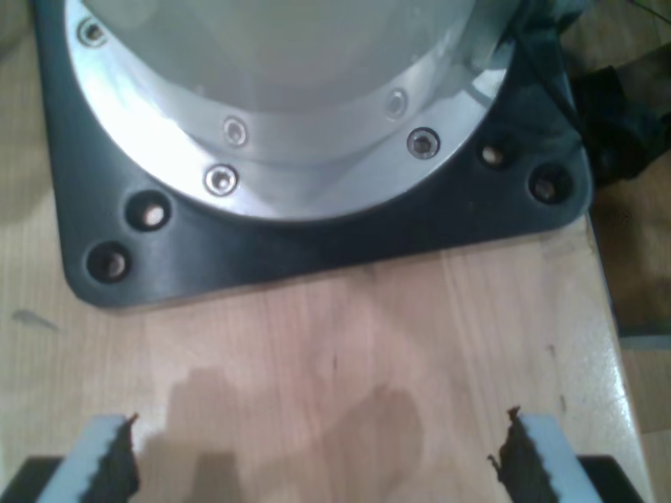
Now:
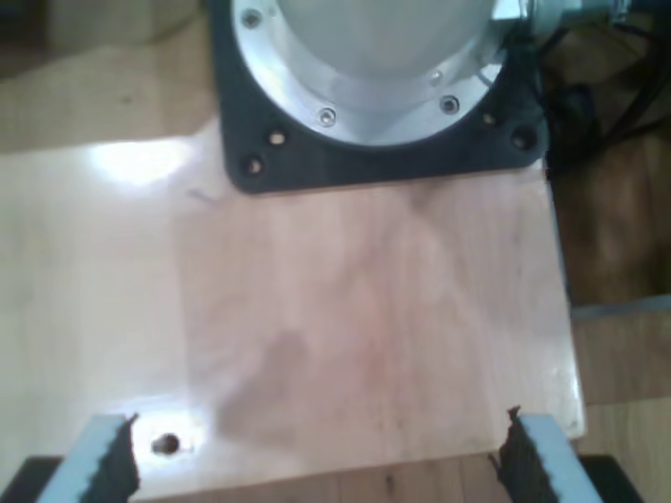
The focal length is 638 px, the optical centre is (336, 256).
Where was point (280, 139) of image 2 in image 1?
[157, 218]
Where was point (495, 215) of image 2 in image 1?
[513, 311]
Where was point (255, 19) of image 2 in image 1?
[96, 30]
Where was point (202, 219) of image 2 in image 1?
[39, 356]
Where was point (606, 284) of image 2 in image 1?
[654, 292]
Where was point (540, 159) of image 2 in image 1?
[582, 217]
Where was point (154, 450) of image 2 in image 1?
out of view
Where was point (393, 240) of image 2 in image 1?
[350, 365]
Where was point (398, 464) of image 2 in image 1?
out of view
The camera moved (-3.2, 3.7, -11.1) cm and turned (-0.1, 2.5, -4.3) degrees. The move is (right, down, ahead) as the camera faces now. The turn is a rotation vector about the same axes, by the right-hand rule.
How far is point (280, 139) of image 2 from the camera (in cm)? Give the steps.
In image 1: (157, 218)
Lens distortion: small
Corrected for the turn = (157, 218) rotated by (0.1, -2.5, 4.3) degrees = (130, 202)
Parallax in x = 130 - 280 = -150 px
Pixels from centre = 130 - 336 = -206 px
Depth = (focal length × move right - pixels from centre × move ahead) / parallax = (638 × (-3.2) - (-206) × (-11.1)) / (-150) = (-2041.6 - 2286.6) / (-150) = -4328.2 / (-150) = 28.9 cm
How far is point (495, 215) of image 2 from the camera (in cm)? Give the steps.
In image 1: (513, 311)
Lens distortion: small
Corrected for the turn = (513, 311) rotated by (0.1, -2.5, 4.3) degrees = (479, 321)
Parallax in y = 321 - 215 = 106 px
Pixels from centre = 321 - 256 = 65 px
Depth = (focal length × move down - pixels from centre × move ahead) / parallax = (638 × 3.7 - 65 × (-11.1)) / 106 = (2360.6 - (-721.5)) / 106 = 3082.1 / 106 = 29.1 cm
